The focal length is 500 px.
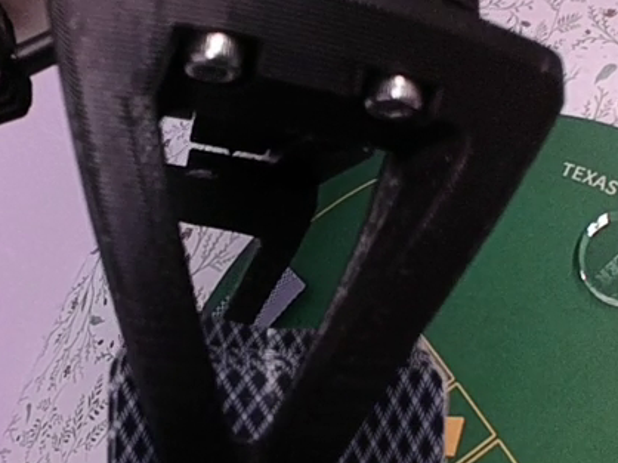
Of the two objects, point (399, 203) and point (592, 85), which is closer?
point (399, 203)

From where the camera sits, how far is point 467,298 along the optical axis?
1.034ft

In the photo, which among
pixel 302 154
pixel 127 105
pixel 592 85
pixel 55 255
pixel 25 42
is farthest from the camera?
pixel 55 255

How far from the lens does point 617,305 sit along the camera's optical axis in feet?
0.842

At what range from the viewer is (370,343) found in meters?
0.060

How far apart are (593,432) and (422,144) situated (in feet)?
0.823

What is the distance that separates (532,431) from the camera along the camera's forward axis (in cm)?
25.1

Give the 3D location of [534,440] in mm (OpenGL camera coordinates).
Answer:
(128, -115, -248)

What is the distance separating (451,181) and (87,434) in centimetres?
50.7

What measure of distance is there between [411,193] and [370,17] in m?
0.022

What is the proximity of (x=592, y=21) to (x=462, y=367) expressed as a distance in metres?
0.310

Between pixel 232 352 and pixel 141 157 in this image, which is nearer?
pixel 141 157

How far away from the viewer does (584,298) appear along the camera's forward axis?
27.1 cm

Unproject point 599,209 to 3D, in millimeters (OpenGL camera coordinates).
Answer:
(188, 16, -290)

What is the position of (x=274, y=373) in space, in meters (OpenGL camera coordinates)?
(-0.005, -0.020, -0.070)

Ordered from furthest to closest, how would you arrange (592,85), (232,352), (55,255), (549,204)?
(55,255) > (592,85) > (549,204) > (232,352)

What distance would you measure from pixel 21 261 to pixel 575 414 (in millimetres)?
590

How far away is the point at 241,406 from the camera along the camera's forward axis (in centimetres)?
6.6

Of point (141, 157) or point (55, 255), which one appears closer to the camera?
point (141, 157)

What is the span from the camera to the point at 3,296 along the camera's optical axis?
0.533 m

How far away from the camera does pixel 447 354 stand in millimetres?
304

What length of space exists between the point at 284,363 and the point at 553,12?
44.6 cm

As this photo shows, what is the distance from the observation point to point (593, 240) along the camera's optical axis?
0.929 ft
